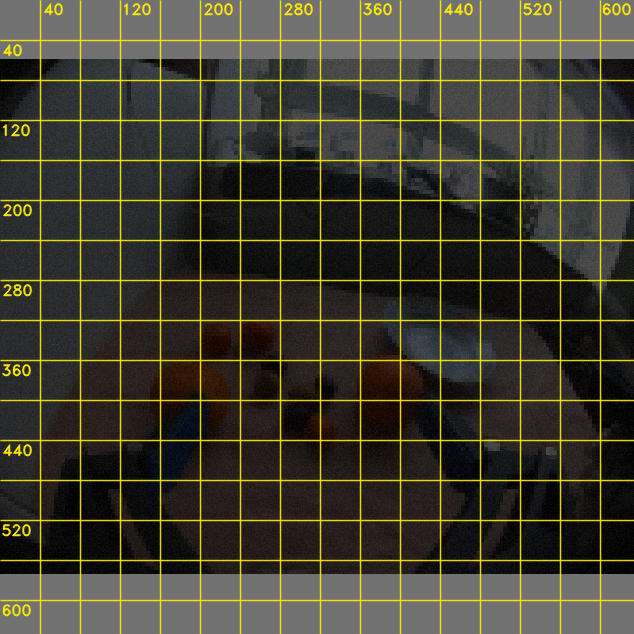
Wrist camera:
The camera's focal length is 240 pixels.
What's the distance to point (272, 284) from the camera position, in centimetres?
About 39.7 cm.
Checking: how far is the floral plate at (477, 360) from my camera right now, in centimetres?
About 28.5 cm.
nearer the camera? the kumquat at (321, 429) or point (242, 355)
The kumquat at (321, 429).
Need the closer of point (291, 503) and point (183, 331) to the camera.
Point (291, 503).
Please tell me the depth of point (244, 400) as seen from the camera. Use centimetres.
About 22.7 cm.
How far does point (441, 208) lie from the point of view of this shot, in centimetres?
About 44.3 cm.
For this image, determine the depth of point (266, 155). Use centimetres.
About 45.2 cm.
